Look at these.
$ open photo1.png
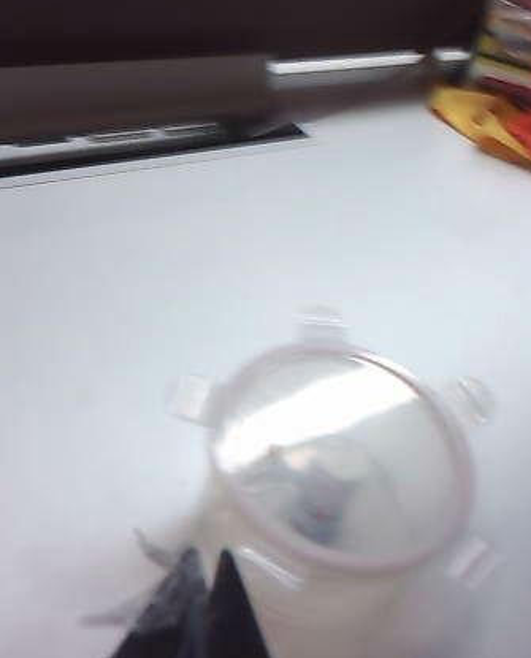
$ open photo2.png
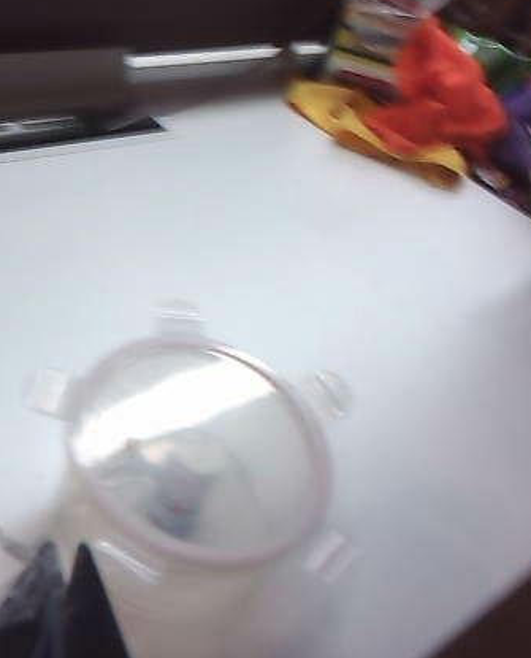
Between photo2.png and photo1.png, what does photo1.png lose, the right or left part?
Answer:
right
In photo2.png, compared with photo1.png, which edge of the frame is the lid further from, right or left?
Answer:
right
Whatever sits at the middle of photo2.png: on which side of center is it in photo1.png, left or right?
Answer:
right
